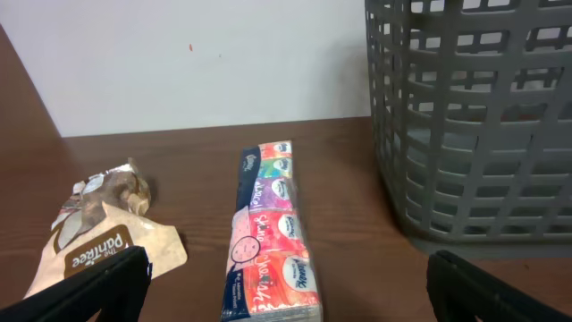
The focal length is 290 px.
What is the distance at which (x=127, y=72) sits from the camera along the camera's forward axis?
60.6 centimetres

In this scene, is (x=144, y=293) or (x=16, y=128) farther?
(x=16, y=128)

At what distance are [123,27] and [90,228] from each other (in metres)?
0.424

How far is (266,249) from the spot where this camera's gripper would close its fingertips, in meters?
0.162

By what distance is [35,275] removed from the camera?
0.326m

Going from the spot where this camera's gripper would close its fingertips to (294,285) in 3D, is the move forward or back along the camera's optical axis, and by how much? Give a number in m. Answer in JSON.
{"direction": "forward", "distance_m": 0.125}

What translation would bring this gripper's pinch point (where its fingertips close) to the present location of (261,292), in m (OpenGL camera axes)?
(-0.019, -0.064, -0.123)

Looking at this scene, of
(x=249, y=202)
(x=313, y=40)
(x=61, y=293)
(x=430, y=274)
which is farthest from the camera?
(x=313, y=40)

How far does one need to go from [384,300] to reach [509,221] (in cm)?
12.9

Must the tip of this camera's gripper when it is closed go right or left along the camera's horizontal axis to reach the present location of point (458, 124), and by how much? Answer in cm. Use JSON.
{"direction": "right", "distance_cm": 11.7}

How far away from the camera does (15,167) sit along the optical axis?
57.0 centimetres

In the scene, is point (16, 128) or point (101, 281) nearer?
point (101, 281)

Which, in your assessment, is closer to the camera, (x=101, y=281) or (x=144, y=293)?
(x=101, y=281)

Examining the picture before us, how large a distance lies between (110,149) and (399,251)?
0.582m

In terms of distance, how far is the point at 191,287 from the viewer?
0.296 meters

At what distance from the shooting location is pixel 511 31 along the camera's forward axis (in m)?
0.157

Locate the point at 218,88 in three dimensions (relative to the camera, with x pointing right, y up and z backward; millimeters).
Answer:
(-146, 153, -609)

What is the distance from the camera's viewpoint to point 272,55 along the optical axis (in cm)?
56.5

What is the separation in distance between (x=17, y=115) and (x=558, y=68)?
0.853 m

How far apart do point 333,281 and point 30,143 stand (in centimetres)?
72.3

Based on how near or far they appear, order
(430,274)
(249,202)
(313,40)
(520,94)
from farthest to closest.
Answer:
1. (313,40)
2. (249,202)
3. (520,94)
4. (430,274)

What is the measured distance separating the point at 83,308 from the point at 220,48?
565 millimetres

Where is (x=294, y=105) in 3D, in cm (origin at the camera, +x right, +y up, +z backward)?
(1.3, 11.9, -61.7)

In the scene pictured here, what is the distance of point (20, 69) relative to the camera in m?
0.610

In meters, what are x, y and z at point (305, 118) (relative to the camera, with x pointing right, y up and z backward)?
(0.037, 0.094, -0.630)

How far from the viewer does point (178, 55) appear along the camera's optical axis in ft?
1.897

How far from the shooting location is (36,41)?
585 millimetres
